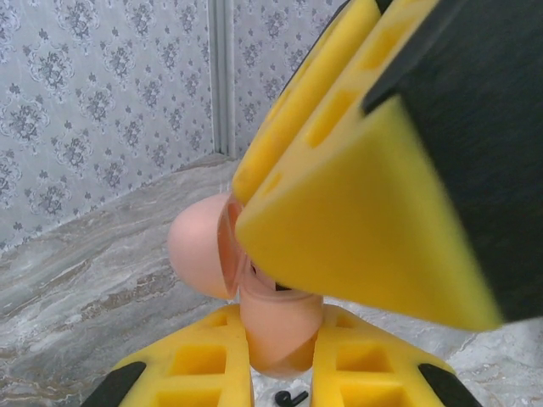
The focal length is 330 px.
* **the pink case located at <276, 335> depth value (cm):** 7.2
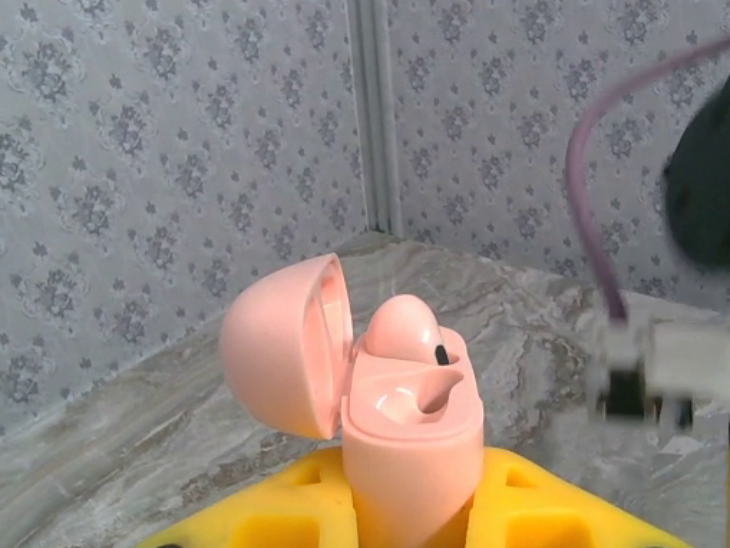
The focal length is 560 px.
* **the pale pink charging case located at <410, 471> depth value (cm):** 7.0
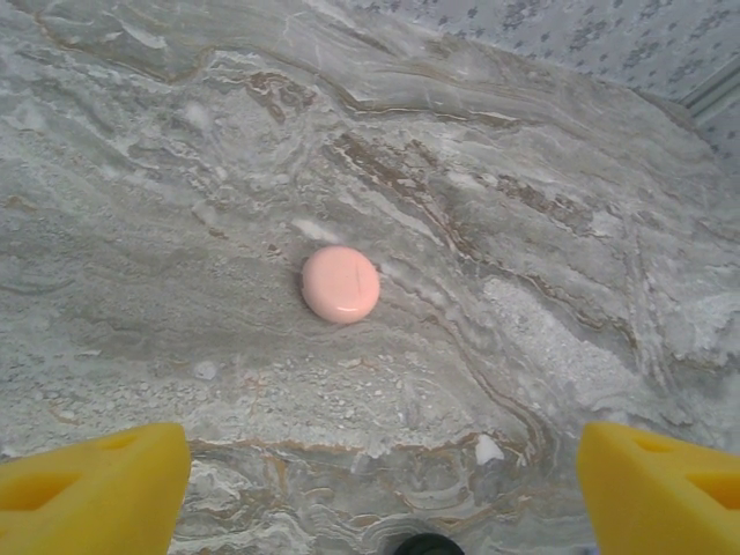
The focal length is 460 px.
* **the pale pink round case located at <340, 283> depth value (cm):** 27.2
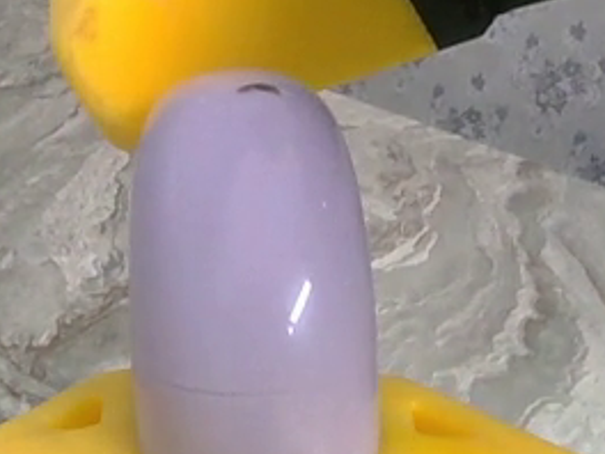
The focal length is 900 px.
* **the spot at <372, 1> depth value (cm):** 13.0
